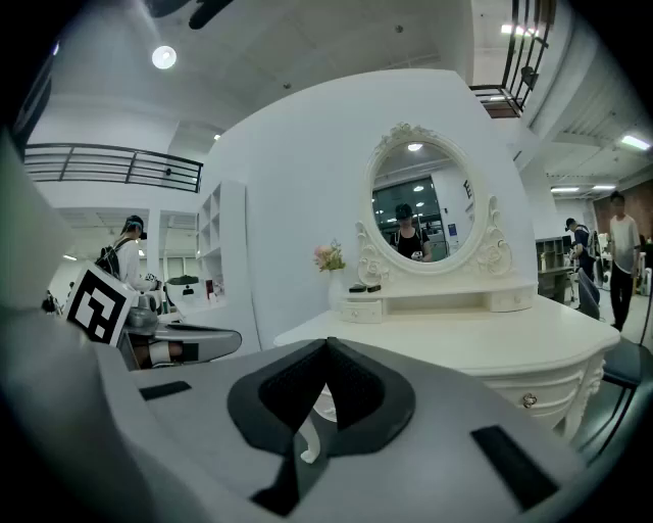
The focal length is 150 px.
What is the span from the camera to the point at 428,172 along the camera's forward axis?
56.7cm

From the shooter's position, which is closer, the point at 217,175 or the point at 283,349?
the point at 283,349

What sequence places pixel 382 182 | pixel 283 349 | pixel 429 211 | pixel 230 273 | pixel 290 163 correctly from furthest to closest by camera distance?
pixel 230 273 > pixel 290 163 > pixel 382 182 > pixel 429 211 > pixel 283 349

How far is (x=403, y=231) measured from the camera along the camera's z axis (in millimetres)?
640

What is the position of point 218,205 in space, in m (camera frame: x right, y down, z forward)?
(-1.033, -0.524, 1.245)

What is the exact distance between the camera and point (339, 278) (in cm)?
74.4

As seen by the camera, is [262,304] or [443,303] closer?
[443,303]

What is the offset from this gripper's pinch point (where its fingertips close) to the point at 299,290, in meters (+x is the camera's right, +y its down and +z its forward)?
(-0.176, 0.141, 0.883)

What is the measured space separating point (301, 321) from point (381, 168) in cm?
102.3

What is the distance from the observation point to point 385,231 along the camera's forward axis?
682mm

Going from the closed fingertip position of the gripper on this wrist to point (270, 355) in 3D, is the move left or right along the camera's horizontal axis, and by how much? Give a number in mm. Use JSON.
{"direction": "left", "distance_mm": 24}

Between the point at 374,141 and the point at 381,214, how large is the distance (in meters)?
0.410

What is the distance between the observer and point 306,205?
3.071ft

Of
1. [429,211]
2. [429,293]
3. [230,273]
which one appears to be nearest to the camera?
[429,293]

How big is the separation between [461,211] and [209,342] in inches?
32.87

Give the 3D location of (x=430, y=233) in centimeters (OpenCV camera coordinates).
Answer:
(43.8, -11.8, 58.3)

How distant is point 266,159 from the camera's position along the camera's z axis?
3.852 feet

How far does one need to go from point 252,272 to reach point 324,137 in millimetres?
1201

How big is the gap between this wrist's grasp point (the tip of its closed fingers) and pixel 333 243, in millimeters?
578

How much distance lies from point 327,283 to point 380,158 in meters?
0.707

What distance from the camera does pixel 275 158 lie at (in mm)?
1105

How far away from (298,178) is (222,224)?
0.768 meters

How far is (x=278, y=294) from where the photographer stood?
3.647 feet

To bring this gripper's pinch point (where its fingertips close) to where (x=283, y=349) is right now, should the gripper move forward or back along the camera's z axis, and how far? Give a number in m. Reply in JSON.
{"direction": "back", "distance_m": 0.024}

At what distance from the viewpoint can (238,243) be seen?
125.9 cm

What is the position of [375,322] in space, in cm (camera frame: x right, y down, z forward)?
(16.7, 21.2, 49.9)
